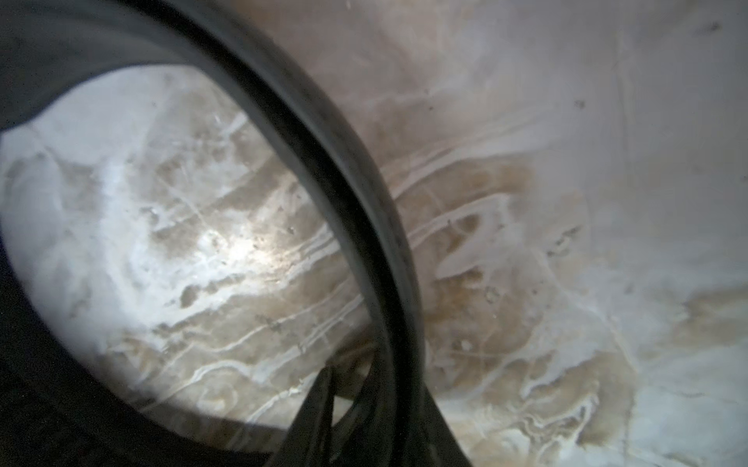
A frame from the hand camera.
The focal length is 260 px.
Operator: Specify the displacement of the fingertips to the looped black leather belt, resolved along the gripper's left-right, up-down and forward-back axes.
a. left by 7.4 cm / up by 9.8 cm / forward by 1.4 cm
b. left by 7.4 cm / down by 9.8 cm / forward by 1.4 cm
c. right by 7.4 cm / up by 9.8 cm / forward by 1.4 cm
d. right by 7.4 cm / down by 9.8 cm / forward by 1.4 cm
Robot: a
